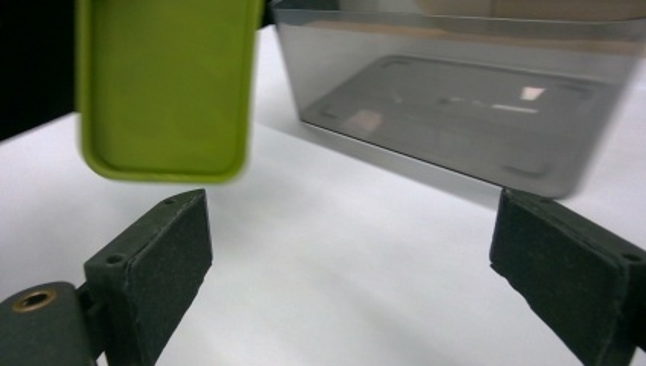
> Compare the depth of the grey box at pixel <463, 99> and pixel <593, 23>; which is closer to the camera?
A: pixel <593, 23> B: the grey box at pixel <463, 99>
A
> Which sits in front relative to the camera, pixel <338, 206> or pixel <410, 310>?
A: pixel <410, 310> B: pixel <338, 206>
A
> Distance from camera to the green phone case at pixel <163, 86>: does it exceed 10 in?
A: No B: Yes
A
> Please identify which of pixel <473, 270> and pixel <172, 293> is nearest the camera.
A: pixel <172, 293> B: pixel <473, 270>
A
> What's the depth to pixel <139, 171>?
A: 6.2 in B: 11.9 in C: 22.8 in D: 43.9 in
A
